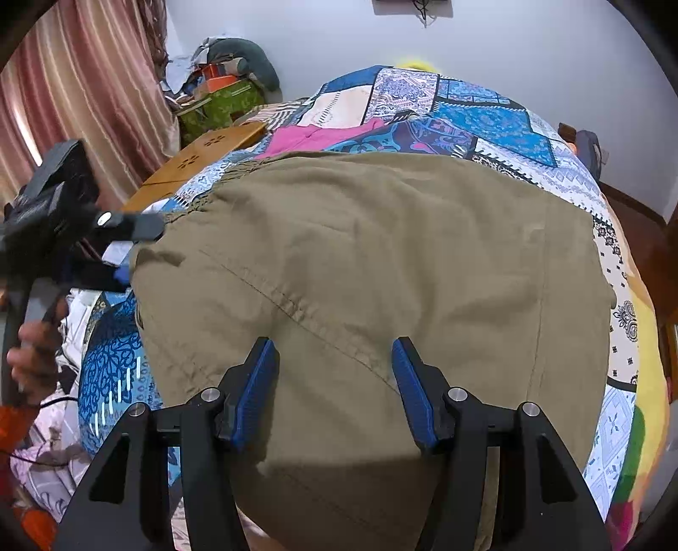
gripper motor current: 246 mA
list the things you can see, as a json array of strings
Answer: ["olive-brown cloth", "patchwork quilt", "bed", "pink cloth", "striped curtain", "black gripper fingers with blue pads", "another black gripper device", "person's hand", "green container", "white wall"]
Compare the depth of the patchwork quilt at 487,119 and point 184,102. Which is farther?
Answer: point 184,102
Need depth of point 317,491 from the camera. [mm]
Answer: around 82mm
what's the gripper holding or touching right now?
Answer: its blue-tipped fingers are touching a piece of olive-brown fabric.
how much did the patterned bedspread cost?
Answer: can't tell from the photo
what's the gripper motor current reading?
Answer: 246 mA
